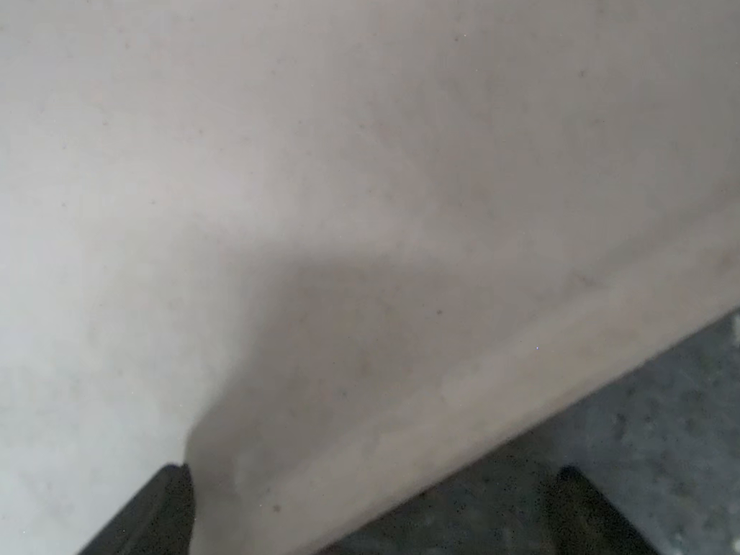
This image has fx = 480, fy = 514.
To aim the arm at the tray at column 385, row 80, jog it 0.1 centimeters right and 6.8 centimeters up.
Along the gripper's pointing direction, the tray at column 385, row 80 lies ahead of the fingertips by 3.0 centimeters.
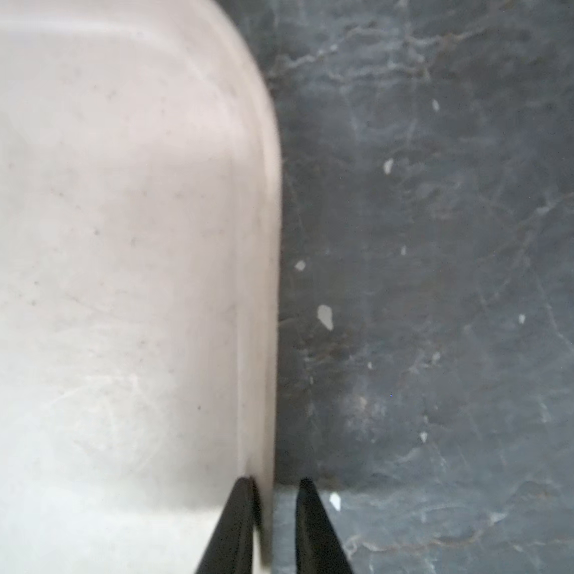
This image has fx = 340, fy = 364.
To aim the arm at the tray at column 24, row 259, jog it 6.1 centimeters left and 6.1 centimeters up.
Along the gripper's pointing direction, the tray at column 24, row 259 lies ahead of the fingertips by 1.2 centimeters.
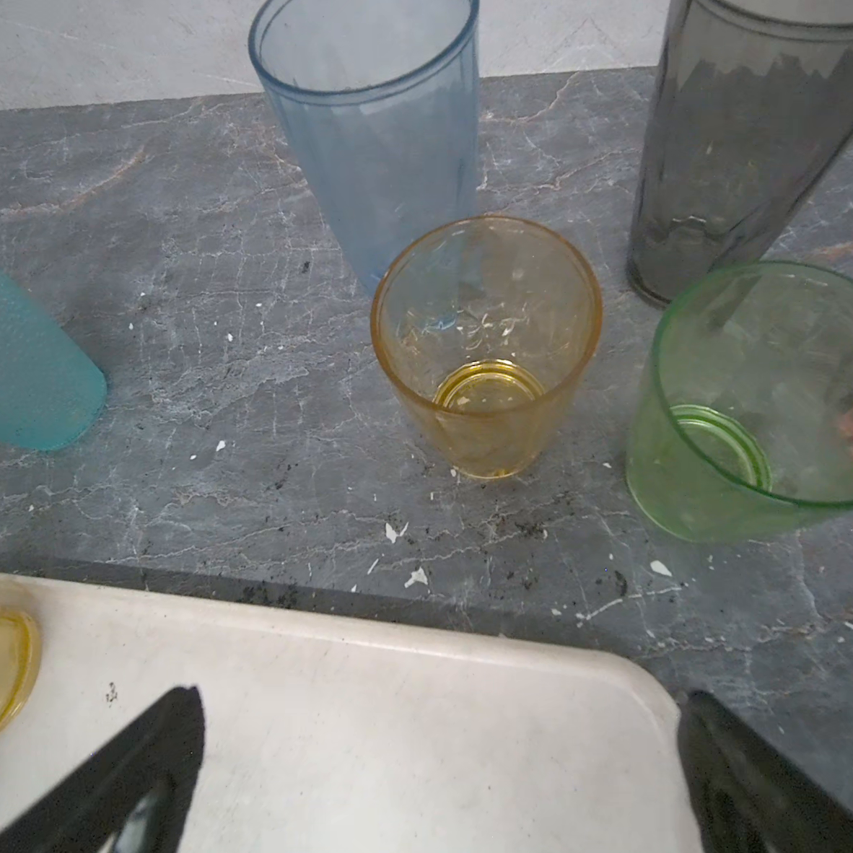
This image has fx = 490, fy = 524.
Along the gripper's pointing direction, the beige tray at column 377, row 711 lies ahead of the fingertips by 7.4 centimeters.
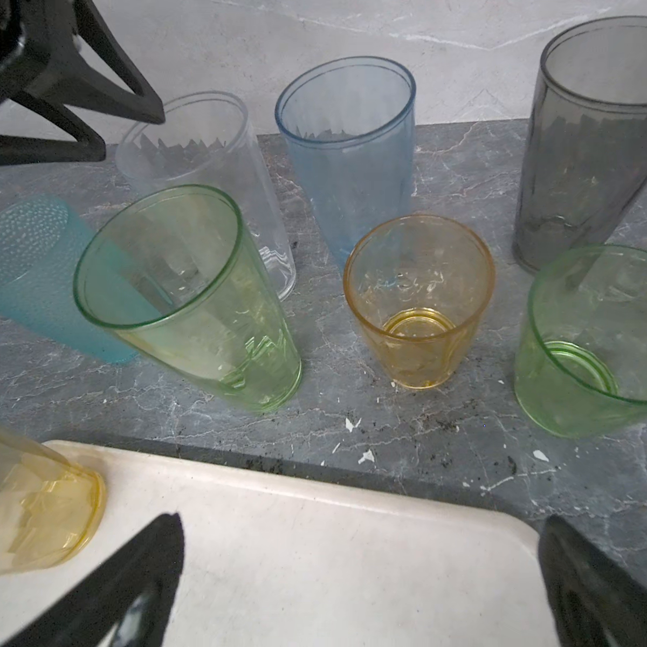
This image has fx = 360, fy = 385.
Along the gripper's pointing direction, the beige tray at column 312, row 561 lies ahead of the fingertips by 7.3 centimeters.
